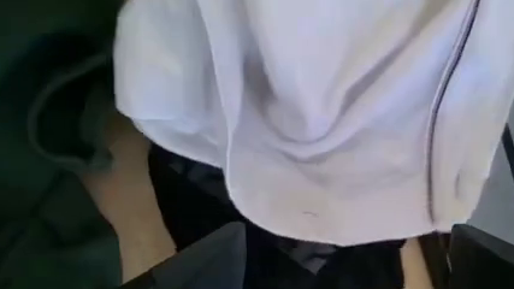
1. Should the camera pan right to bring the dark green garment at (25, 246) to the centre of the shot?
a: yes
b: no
b: no
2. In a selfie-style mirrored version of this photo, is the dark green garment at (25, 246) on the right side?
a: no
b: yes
b: yes
